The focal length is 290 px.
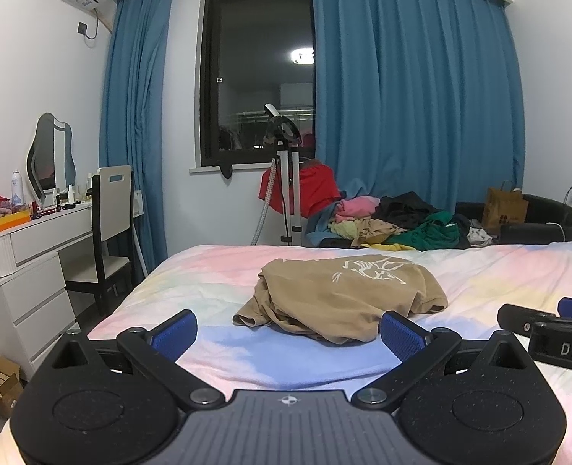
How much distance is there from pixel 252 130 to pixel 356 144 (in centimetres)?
70.7

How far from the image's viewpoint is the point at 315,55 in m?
1.540

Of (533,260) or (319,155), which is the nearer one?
(533,260)

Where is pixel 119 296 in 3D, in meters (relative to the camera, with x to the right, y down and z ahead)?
(-1.223, 0.455, 1.790)

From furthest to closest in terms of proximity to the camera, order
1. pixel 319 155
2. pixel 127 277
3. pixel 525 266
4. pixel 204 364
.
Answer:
pixel 319 155 > pixel 127 277 > pixel 525 266 > pixel 204 364

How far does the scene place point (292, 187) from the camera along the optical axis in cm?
142.8

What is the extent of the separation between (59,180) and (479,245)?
94.13 inches

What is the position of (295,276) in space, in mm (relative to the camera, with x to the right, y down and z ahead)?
(18, 80, 522)

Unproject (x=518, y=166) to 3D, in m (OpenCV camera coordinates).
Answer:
(1.736, -0.521, 1.563)

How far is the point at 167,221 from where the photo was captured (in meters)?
1.888

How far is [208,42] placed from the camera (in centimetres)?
168.5

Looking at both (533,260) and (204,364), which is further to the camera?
(533,260)

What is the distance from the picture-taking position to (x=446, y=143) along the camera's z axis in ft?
5.268

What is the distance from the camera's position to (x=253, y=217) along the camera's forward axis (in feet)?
6.032

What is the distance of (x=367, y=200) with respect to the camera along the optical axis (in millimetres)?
1586

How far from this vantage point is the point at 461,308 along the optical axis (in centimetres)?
45.5

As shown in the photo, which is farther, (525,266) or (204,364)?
(525,266)

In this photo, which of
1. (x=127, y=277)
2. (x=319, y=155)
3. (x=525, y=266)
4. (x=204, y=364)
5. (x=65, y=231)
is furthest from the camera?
(x=319, y=155)

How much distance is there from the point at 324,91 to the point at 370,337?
1542mm

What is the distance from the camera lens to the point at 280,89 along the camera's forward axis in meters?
1.775

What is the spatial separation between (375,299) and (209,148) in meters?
1.724

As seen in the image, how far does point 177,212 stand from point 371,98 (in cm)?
147.2

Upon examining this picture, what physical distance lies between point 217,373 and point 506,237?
1344 millimetres
